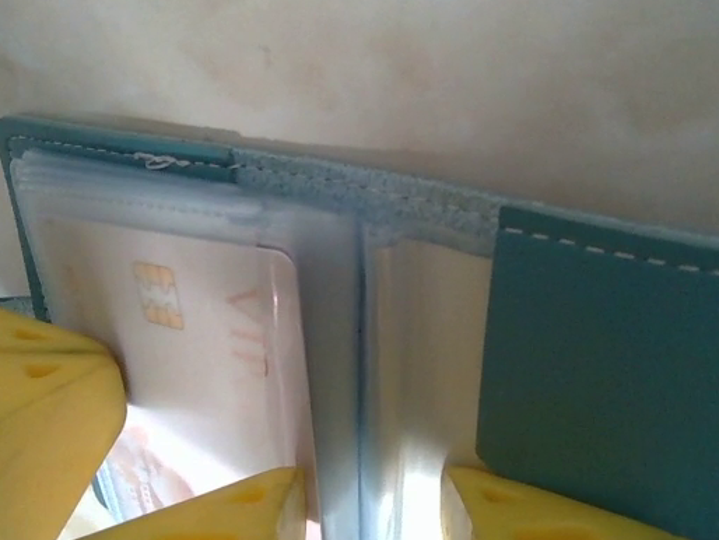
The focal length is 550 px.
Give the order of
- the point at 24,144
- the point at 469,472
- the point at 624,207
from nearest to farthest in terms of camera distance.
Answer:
the point at 624,207 < the point at 469,472 < the point at 24,144

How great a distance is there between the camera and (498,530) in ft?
0.219

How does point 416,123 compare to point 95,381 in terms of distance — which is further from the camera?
point 95,381

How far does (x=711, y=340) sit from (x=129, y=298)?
0.086m

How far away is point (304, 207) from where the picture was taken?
0.077 meters

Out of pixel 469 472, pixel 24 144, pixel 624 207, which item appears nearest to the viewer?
pixel 624 207

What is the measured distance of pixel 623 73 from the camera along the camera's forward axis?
5.8cm

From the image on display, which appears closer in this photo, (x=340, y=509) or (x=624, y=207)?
(x=624, y=207)

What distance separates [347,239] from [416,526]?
0.173ft

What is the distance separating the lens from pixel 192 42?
0.271ft

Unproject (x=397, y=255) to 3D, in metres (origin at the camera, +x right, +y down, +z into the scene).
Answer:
(0.005, -0.002, 0.075)

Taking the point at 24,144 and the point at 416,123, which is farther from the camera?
the point at 24,144

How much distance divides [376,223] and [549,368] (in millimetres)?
30

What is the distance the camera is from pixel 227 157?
0.084 metres

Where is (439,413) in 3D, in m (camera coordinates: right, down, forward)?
(0.012, 0.022, 0.082)

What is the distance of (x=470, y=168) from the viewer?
7.0 centimetres

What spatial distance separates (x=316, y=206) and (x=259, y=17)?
27 mm

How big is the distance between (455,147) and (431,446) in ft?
0.150

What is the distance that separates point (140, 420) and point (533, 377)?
2.99 inches

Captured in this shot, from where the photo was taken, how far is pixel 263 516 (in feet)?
0.235

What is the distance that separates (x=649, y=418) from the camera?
0.066 m

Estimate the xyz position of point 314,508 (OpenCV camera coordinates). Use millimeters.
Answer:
(-8, 41, 94)

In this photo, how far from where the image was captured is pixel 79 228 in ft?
0.309
